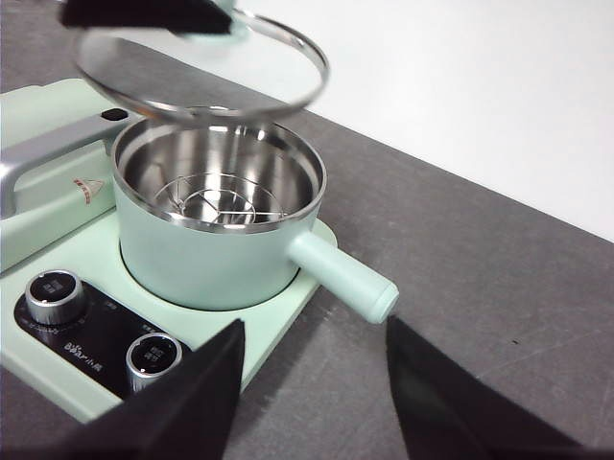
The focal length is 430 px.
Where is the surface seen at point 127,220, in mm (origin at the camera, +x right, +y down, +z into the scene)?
(-130, -5, 302)

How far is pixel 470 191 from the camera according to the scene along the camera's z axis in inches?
26.32

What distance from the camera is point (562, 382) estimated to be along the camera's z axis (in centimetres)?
42.4

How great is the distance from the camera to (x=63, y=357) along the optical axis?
27.4 centimetres

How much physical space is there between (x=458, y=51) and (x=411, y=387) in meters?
0.62

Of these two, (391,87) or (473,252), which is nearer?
(473,252)

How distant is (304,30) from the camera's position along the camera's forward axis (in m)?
0.70

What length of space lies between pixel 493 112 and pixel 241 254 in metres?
0.50

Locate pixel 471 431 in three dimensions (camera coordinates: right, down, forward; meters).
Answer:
(0.025, 0.033, 0.070)

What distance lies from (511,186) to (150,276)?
1.864ft

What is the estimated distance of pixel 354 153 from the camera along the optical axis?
26.58 inches

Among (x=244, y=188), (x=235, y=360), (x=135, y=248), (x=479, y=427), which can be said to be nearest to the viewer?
(x=479, y=427)

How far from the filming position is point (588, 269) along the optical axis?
1.903 ft

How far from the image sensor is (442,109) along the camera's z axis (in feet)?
2.19

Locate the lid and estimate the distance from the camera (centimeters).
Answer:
(197, 64), 81.2 centimeters

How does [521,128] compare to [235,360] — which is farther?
[521,128]

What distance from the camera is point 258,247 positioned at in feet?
0.96

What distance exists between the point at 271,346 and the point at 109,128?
0.22 m
